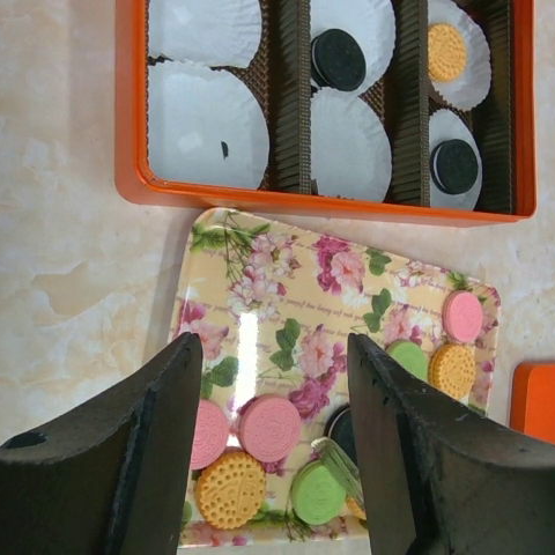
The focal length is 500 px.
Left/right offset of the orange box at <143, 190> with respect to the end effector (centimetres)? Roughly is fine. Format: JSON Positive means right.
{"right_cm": -7}
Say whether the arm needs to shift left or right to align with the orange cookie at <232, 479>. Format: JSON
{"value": "left"}
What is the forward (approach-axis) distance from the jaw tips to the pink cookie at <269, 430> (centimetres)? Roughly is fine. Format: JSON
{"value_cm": 6}
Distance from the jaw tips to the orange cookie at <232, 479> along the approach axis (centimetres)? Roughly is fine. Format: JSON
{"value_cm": 3}
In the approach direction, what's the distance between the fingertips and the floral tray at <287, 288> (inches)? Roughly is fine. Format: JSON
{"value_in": 6}
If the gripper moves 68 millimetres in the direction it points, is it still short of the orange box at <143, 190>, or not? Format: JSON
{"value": true}
